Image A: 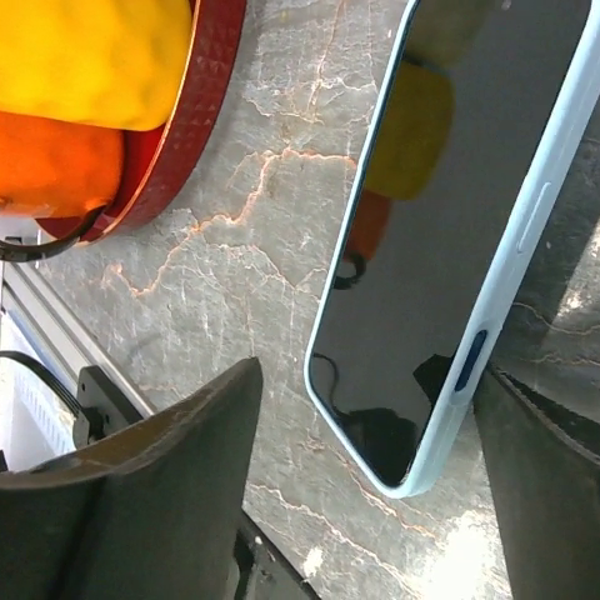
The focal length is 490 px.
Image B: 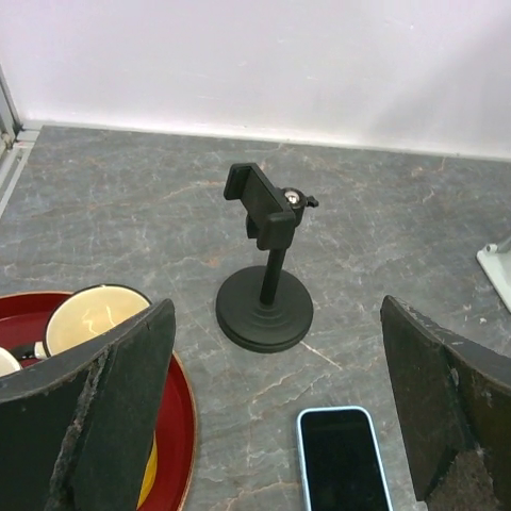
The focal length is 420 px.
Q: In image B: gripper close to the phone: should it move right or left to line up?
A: right
